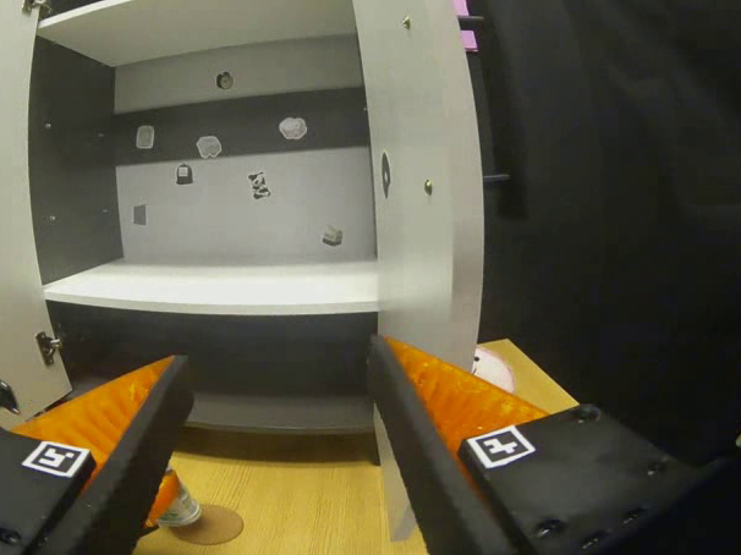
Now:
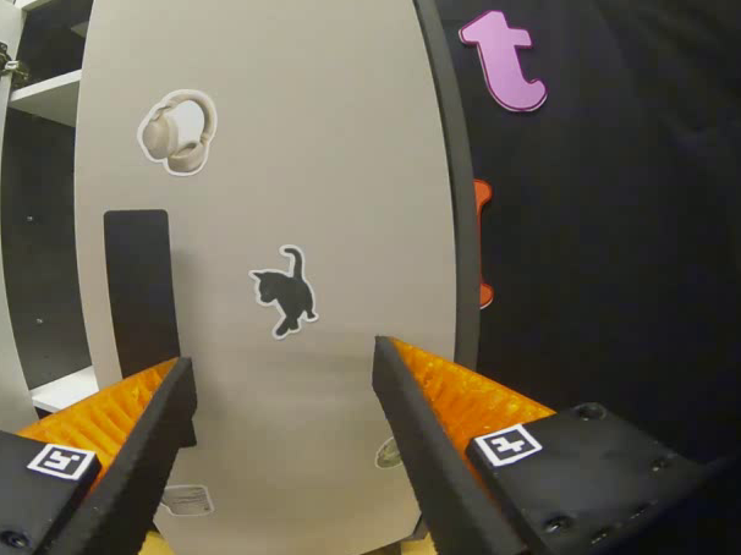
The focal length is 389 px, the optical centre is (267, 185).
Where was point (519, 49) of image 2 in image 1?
[468, 0]
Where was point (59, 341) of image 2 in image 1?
[71, 239]
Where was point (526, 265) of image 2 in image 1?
hidden
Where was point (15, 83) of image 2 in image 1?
[42, 14]
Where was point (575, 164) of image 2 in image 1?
[519, 101]
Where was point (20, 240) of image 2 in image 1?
[41, 145]
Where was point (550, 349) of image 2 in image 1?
[504, 265]
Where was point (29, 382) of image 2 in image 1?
[44, 277]
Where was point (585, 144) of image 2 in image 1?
[529, 85]
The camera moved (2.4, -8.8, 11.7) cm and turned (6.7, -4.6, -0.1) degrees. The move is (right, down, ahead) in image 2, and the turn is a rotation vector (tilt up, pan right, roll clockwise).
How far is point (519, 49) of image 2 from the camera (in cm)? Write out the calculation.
Same point in image 1: (468, 0)
Lens distortion: too large to triangulate
Depth by eye ~ 67.8 cm
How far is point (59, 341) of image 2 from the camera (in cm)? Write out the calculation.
Same point in image 1: (71, 239)
Lens distortion: too large to triangulate
Depth by eye ~ 47.7 cm
